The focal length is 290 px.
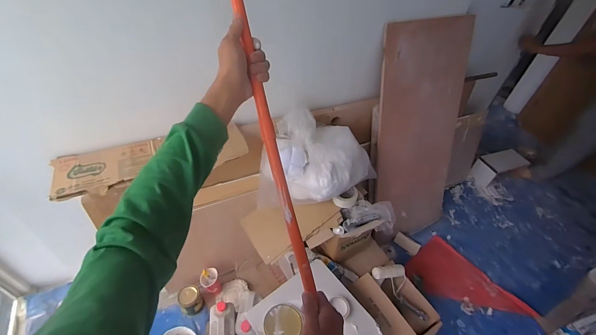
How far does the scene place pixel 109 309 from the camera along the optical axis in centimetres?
25.2

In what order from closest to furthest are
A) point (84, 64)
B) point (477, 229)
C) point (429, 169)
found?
point (84, 64)
point (429, 169)
point (477, 229)

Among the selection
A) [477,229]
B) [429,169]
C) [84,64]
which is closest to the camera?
[84,64]

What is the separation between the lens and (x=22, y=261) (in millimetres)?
1371

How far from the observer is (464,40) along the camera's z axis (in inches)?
59.98

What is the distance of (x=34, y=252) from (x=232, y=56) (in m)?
1.591

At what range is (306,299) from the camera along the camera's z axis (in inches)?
18.69

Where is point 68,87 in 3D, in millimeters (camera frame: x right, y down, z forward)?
(-896, -313, 1148)

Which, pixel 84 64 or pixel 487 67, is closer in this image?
pixel 84 64

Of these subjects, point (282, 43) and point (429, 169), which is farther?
point (429, 169)

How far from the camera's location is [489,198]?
2358 mm

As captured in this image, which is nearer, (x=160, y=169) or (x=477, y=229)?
(x=160, y=169)

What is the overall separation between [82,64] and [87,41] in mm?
95

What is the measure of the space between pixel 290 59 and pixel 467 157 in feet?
5.759

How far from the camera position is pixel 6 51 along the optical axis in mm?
1003

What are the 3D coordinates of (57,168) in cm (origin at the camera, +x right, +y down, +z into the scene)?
(-84.7, 0.3, 103.5)

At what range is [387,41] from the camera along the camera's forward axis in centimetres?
135.1

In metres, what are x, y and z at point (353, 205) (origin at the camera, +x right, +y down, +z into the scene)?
(0.264, 0.178, 1.394)

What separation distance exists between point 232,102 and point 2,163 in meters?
1.303

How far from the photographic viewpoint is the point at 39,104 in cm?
114.2

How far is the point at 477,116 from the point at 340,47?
1410 millimetres

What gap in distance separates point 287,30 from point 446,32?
817mm

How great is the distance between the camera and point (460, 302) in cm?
170.5
